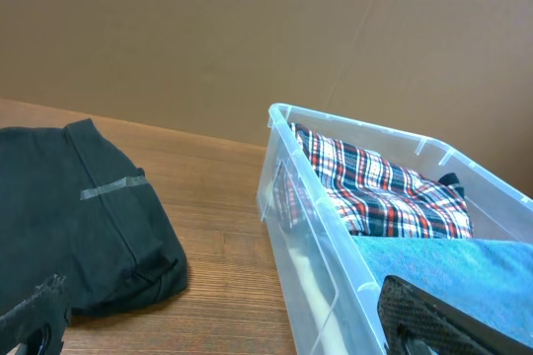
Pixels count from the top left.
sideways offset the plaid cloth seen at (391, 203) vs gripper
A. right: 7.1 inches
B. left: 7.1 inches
A.
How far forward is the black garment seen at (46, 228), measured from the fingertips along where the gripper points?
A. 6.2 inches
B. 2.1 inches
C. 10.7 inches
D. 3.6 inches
A.
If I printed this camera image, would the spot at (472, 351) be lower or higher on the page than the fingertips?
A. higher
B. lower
B.
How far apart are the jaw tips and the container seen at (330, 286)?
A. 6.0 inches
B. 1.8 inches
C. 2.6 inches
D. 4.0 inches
A.
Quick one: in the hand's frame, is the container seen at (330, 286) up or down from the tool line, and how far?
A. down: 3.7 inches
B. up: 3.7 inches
A.
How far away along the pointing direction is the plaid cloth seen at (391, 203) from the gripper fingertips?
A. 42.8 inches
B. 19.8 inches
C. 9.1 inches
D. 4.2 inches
C.
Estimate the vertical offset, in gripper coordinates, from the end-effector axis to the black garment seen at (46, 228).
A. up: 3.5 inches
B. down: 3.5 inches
B.
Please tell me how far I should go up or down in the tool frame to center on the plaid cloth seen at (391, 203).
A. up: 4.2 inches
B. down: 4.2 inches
B.
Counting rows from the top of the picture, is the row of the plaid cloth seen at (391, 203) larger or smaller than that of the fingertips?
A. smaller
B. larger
A.
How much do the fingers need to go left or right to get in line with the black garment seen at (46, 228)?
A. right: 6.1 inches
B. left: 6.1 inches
B.
